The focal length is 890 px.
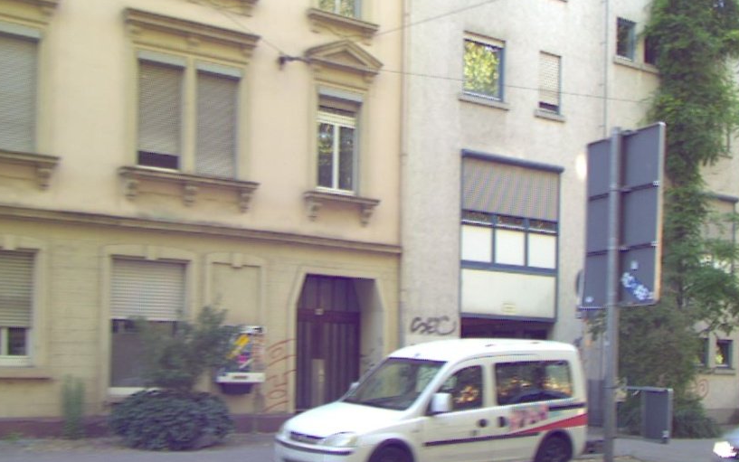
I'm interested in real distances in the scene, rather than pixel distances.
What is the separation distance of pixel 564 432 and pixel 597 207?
399 centimetres

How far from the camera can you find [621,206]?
13.7 metres

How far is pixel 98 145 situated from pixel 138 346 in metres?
3.41

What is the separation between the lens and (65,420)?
1409 centimetres

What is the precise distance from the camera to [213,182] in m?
16.3

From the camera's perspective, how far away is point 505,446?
36.2 feet

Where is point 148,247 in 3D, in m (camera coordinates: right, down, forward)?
(-3.86, 0.27, 15.38)

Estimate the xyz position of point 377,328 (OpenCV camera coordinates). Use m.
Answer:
(0.15, 1.91, 18.09)

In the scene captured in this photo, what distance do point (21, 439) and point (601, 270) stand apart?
354 inches

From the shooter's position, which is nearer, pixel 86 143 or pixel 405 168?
pixel 86 143

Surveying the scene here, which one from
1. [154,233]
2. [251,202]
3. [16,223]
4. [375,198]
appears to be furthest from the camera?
[375,198]

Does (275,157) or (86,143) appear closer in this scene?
(86,143)

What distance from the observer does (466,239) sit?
19680 mm

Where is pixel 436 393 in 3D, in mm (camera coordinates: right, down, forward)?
(767, 1805, 10231)

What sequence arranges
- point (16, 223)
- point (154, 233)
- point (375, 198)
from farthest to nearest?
point (375, 198)
point (154, 233)
point (16, 223)

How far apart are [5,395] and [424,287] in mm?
8717

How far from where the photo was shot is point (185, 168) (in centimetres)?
1586

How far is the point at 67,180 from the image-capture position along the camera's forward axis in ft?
48.6

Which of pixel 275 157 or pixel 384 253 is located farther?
pixel 384 253

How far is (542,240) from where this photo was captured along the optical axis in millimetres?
20995

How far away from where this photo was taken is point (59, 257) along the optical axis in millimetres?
14563

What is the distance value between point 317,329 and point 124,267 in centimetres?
449

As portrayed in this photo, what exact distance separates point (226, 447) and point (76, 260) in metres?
4.31
